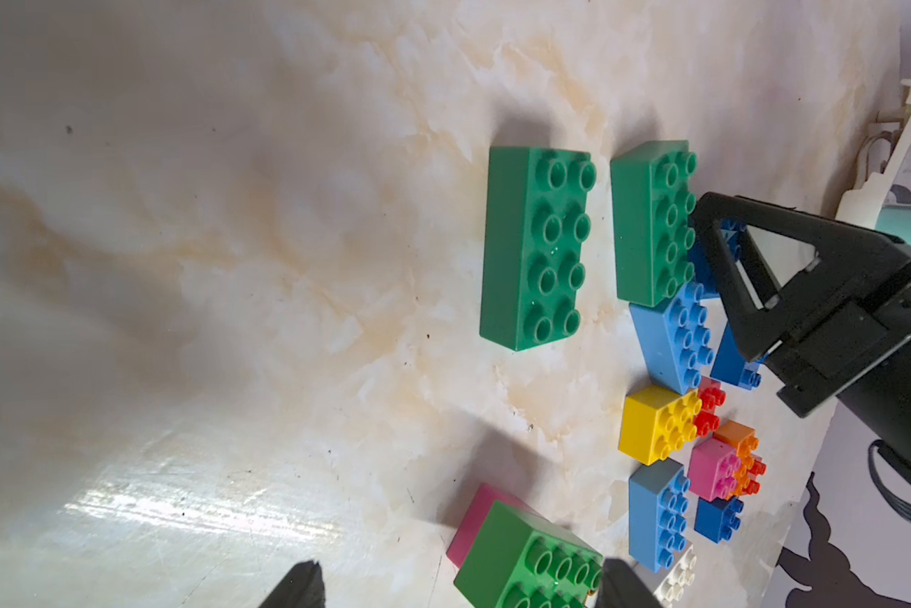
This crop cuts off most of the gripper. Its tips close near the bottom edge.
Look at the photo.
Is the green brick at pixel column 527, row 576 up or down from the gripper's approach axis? down
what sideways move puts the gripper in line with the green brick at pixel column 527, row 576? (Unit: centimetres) right by 2.5 centimeters
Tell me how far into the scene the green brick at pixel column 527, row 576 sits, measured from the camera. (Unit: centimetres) 16.1 centimeters
